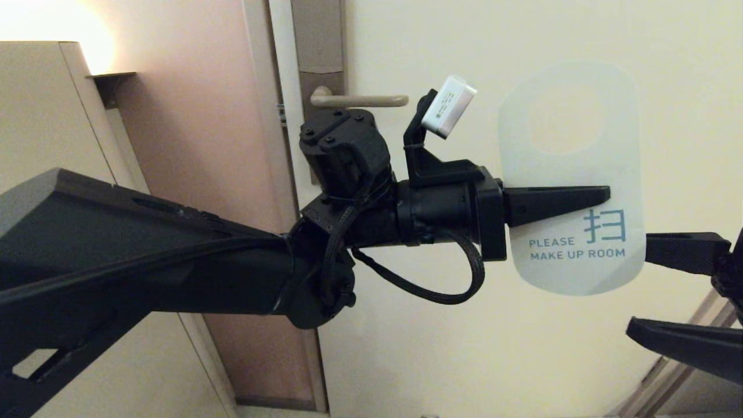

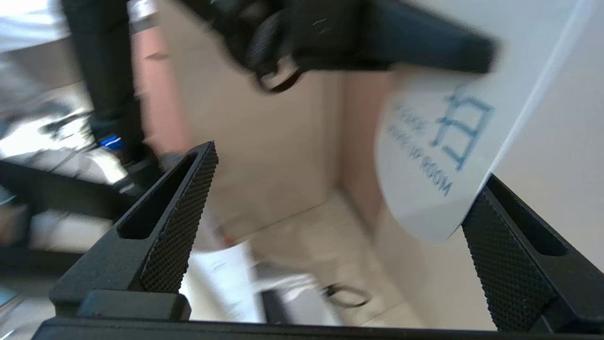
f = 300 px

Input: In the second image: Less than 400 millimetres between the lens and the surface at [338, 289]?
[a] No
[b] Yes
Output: a
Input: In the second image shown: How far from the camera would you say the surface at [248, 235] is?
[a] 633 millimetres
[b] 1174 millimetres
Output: b
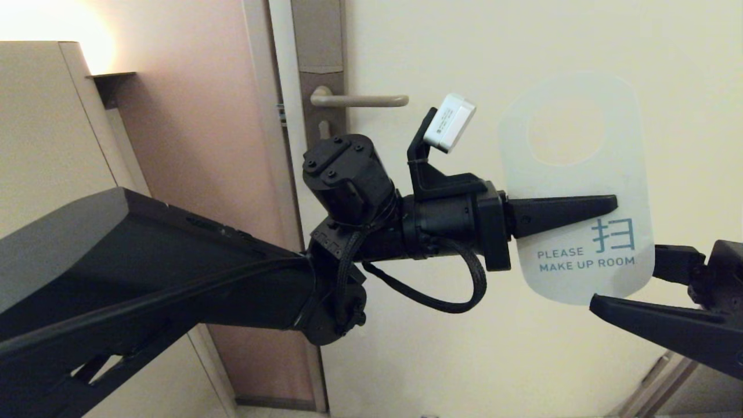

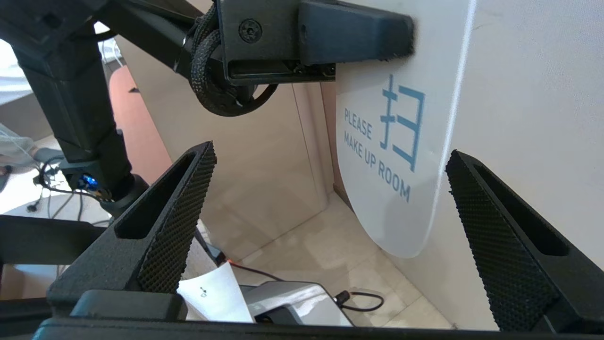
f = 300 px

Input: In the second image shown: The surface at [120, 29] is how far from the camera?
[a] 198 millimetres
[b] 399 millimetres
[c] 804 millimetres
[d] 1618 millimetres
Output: b
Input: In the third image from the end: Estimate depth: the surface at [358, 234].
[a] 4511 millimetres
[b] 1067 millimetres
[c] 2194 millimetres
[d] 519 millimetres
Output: b
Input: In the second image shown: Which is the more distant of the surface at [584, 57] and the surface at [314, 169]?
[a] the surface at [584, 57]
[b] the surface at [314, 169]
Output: b
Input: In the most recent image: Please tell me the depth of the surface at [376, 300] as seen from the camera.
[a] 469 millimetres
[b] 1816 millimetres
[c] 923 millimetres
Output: c
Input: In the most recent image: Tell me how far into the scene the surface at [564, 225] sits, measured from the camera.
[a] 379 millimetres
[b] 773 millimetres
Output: a
